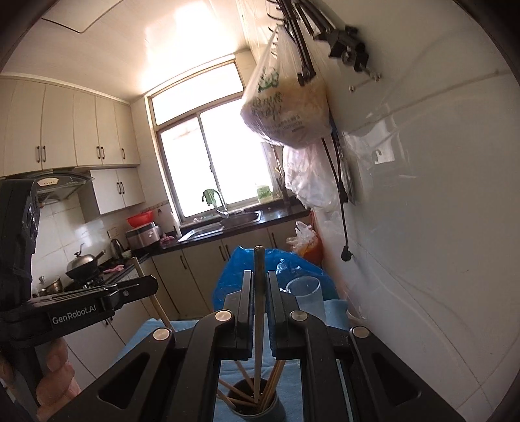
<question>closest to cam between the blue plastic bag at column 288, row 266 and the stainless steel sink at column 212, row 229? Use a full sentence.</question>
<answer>Checking the blue plastic bag at column 288, row 266 against the stainless steel sink at column 212, row 229, the one with less depth is the blue plastic bag.</answer>
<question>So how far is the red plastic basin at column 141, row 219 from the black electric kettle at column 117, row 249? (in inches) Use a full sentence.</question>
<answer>The red plastic basin at column 141, row 219 and the black electric kettle at column 117, row 249 are 16.7 in apart.</answer>
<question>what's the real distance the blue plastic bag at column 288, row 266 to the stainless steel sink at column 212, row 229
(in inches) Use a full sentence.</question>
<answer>The blue plastic bag at column 288, row 266 and the stainless steel sink at column 212, row 229 sit about 44.9 in from each other.</answer>
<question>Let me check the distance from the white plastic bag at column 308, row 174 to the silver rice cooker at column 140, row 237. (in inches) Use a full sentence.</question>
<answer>The distance from the white plastic bag at column 308, row 174 to the silver rice cooker at column 140, row 237 is 60.5 in.</answer>
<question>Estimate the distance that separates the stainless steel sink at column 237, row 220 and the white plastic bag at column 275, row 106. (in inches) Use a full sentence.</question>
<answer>Between the stainless steel sink at column 237, row 220 and the white plastic bag at column 275, row 106, the distance is 49.3 in.</answer>
